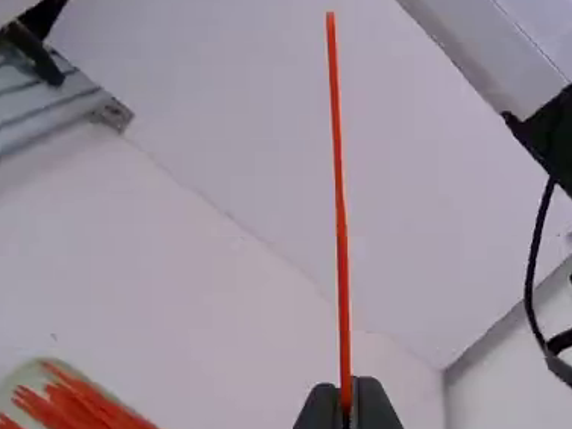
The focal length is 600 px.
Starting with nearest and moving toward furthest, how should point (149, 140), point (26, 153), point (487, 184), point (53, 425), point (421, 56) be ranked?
point (53, 425)
point (26, 153)
point (421, 56)
point (487, 184)
point (149, 140)

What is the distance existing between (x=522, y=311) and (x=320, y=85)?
1.487 feet

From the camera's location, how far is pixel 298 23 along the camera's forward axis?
2.527 feet

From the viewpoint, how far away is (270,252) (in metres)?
0.893

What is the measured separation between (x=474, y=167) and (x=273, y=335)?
1.160ft

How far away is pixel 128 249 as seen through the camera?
27.49 inches

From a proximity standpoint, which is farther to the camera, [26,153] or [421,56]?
[421,56]

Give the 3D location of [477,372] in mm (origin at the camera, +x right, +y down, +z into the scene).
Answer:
(293, 242, 895)

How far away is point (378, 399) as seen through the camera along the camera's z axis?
0.083 m

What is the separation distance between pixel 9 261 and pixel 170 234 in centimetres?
22.1

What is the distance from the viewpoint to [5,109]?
2.266 ft

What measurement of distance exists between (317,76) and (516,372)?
0.496 meters

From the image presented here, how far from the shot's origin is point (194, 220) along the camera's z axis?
82.9 cm

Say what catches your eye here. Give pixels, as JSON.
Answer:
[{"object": "thin strap", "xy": [340, 205]}]

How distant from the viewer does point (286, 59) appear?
2.596ft

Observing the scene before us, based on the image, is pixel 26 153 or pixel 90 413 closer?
pixel 90 413

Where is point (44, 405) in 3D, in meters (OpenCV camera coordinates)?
(-0.190, 0.151, 0.493)

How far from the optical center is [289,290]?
2.781ft
